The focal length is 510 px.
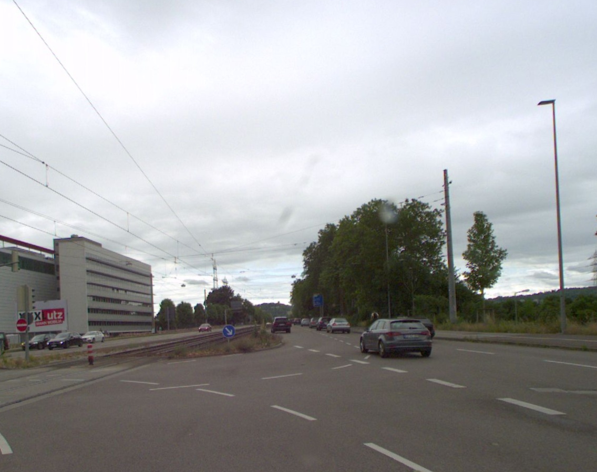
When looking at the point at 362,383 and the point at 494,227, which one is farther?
the point at 494,227

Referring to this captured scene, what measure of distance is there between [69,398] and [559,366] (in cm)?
1248

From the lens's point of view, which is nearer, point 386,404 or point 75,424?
point 75,424

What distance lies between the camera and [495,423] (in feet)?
23.6

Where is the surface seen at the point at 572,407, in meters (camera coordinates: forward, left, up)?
(8.34, -4.11, -2.64)

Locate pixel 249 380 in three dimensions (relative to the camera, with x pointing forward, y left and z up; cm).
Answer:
(1227, 125, -352)

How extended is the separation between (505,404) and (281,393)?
3.89 meters

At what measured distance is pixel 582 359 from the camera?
16.5 metres

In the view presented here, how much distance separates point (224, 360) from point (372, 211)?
41856 millimetres

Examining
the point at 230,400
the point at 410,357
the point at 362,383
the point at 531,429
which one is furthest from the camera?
the point at 410,357

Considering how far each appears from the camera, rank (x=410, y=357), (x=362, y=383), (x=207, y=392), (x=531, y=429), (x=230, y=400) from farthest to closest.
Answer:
(x=410, y=357) → (x=362, y=383) → (x=207, y=392) → (x=230, y=400) → (x=531, y=429)

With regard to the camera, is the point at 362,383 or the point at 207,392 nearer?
the point at 207,392

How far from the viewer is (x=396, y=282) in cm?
5289

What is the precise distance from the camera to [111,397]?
31.3ft

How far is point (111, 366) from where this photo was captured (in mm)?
17088

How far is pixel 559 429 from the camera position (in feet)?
22.4

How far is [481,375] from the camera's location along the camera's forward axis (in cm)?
1265

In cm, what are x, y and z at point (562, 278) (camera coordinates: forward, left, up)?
(2922, -1334, -241)

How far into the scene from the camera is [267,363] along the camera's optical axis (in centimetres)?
1699

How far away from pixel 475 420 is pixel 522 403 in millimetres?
1753

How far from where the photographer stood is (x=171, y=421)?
7.25m

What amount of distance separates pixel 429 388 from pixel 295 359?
829 centimetres

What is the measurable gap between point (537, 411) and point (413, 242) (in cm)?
4977
